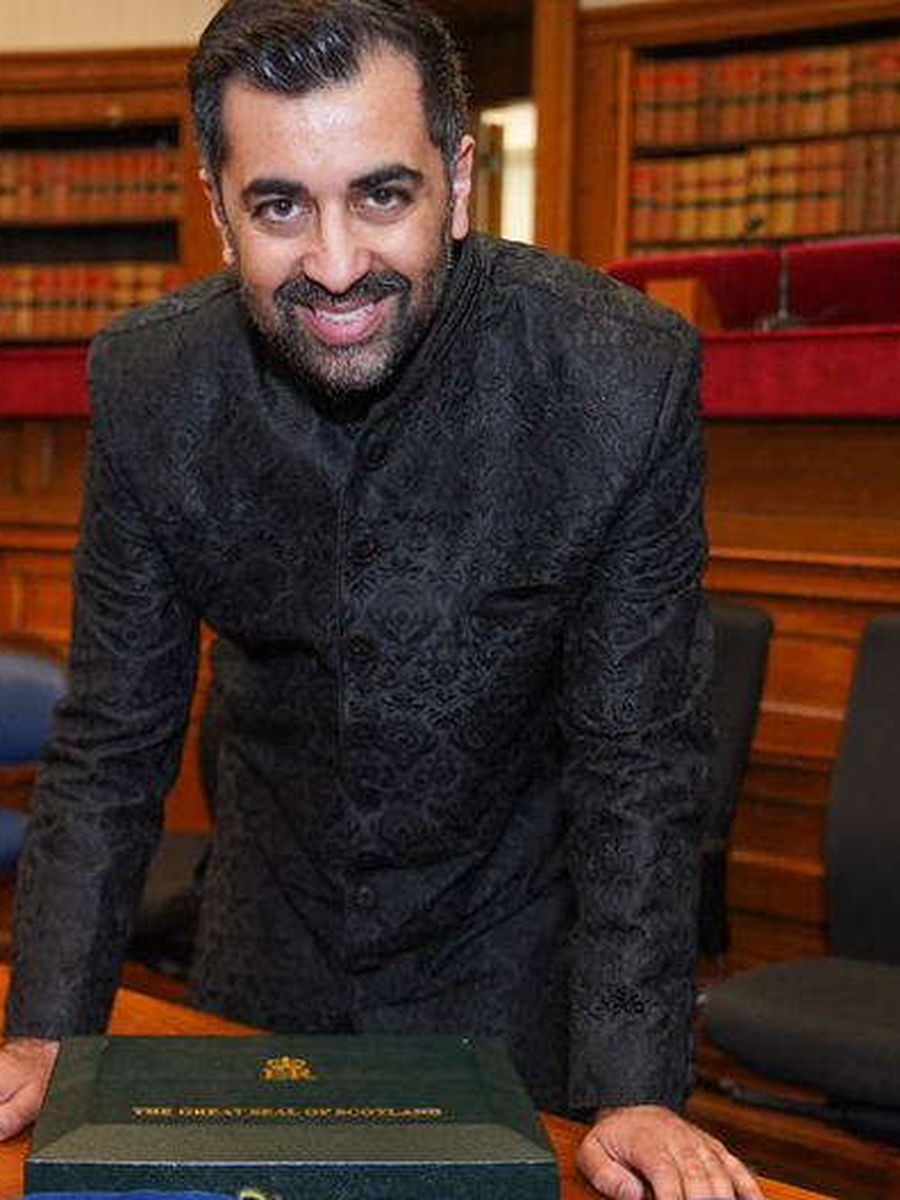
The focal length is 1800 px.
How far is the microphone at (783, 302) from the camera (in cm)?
337.3
